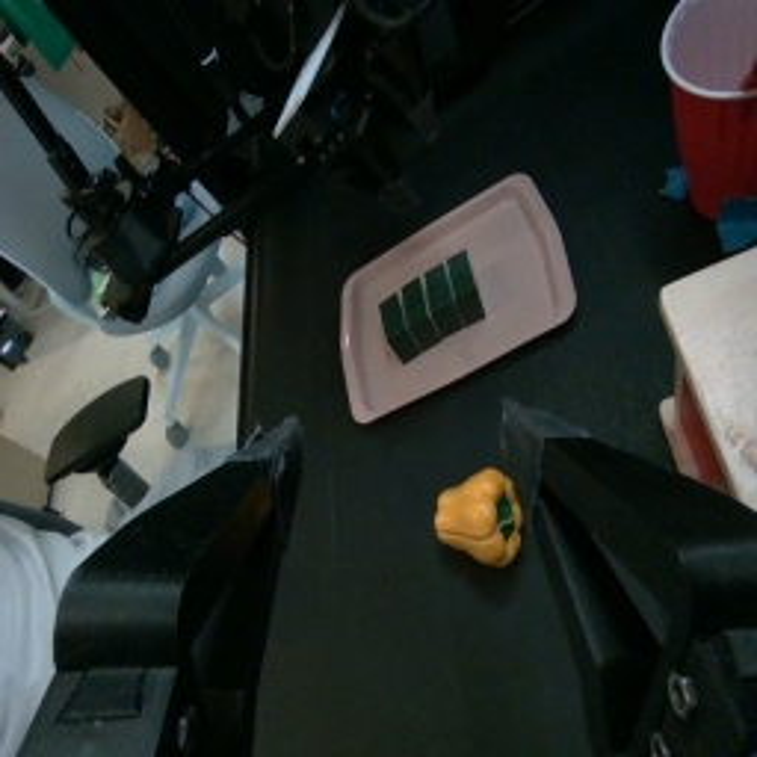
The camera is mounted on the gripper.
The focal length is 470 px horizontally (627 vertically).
Q1. How much does the pale pink tray measure along its longest side (millimetres)? Roughly is fine.
A1. 229 millimetres.

